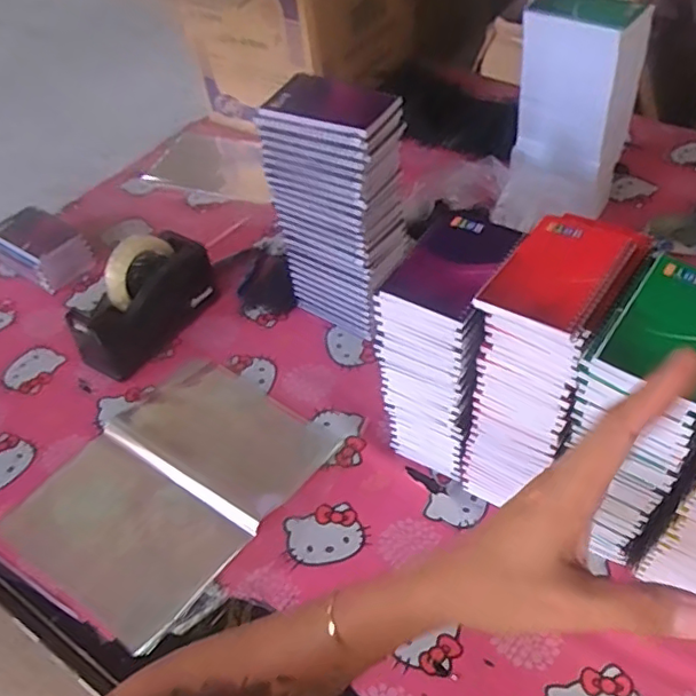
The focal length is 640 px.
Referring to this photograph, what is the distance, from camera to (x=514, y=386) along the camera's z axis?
22.87 inches

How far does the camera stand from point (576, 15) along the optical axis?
86.2 centimetres

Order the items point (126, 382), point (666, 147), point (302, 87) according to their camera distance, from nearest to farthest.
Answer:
point (302, 87), point (126, 382), point (666, 147)

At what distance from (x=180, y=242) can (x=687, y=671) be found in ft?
2.60

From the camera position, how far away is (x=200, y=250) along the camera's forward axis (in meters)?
0.93

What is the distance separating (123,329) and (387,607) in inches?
26.09

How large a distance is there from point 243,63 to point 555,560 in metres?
1.26

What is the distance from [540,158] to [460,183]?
0.441 feet

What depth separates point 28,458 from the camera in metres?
0.80

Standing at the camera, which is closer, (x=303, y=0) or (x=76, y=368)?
(x=76, y=368)

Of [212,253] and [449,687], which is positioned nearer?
[449,687]

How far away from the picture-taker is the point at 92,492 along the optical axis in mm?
755

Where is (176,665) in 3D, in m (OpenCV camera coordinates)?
(-0.101, 0.187, 0.355)

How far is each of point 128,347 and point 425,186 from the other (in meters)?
0.48

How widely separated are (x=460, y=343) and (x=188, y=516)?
0.38m

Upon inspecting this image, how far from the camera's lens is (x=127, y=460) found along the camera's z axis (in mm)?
771

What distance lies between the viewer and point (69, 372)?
900 millimetres

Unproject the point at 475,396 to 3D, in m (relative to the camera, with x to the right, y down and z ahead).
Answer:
(0.121, 0.049, 0.601)

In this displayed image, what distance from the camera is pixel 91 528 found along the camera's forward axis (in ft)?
2.39

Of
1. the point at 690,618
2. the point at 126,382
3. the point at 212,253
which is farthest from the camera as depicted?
the point at 212,253

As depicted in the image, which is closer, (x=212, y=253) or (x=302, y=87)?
(x=302, y=87)

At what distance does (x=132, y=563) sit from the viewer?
2.327 feet

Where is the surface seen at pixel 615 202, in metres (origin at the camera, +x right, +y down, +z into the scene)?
(0.435, -0.228, 1.068)
